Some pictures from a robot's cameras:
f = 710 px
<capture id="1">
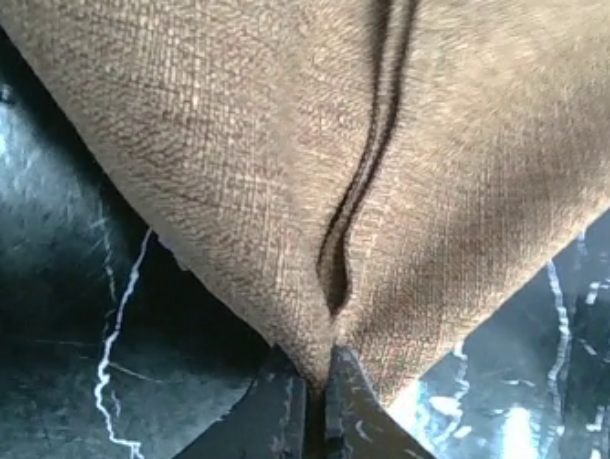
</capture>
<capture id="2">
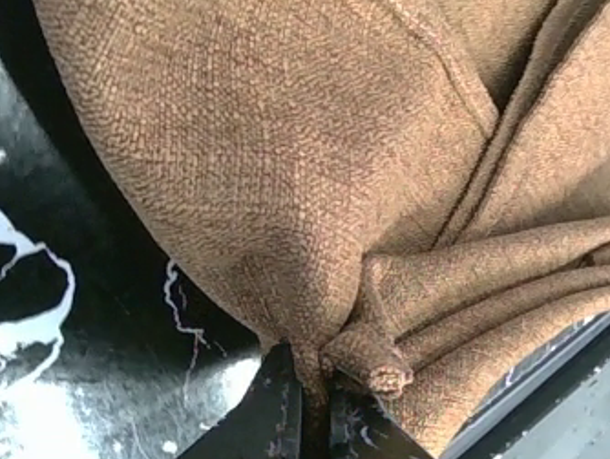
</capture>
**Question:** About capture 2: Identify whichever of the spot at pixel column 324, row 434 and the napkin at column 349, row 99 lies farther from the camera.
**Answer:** The napkin at column 349, row 99

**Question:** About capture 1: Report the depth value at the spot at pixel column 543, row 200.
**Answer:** 0.189 m

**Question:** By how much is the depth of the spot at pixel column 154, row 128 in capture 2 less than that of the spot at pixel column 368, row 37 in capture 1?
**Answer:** 0.039 m

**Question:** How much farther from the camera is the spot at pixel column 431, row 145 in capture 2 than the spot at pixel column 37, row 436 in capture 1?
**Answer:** 0.037 m

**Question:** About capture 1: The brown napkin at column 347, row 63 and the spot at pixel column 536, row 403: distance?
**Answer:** 0.153 m

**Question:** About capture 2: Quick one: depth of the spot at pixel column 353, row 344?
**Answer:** 0.124 m

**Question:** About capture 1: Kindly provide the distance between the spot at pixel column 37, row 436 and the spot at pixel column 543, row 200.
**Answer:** 0.135 m

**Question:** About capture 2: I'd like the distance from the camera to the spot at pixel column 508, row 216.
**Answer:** 0.196 m

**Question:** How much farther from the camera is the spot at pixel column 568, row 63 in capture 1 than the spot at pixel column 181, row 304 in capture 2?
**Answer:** 0.051 m

